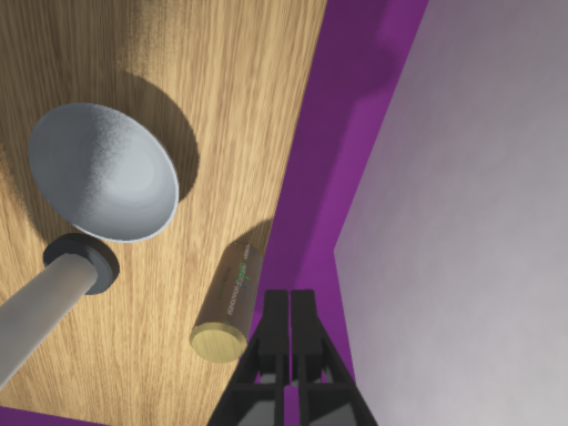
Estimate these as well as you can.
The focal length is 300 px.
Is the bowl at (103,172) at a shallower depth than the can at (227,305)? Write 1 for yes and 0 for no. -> 0
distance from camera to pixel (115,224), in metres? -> 0.337
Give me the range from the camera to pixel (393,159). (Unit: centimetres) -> 91.5
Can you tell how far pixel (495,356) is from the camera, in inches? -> 15.9
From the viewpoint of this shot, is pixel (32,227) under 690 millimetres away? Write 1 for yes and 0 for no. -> 1
